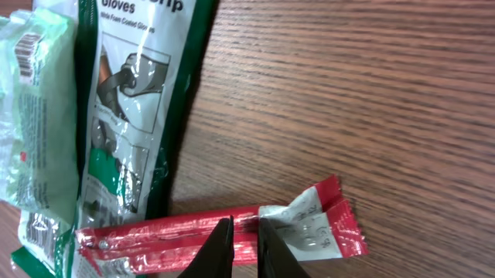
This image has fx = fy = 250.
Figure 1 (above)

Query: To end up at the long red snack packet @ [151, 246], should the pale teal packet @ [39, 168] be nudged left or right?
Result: Right
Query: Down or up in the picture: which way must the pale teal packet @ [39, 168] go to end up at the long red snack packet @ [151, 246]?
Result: Down
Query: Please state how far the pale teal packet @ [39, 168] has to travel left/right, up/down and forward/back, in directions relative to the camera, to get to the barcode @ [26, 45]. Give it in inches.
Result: Left by 0.1 in, up by 2.7 in, back by 0.2 in
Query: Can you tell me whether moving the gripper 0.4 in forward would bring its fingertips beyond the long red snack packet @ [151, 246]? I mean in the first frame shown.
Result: No
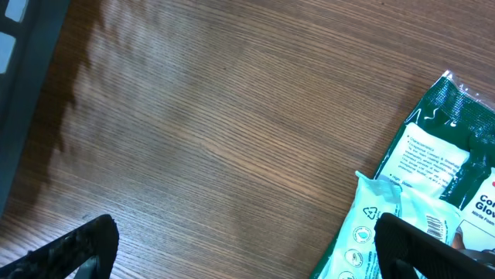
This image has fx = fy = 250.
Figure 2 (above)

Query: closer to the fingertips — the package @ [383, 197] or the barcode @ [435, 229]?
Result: The package
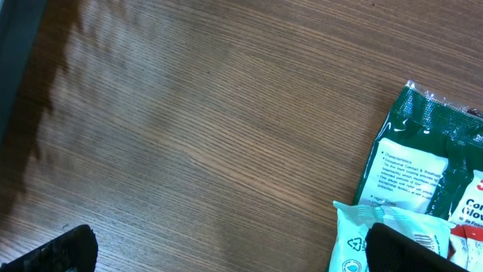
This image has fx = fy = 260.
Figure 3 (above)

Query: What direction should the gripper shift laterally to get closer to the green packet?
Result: Right
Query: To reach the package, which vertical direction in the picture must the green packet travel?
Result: Down
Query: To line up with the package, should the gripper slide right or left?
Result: Right
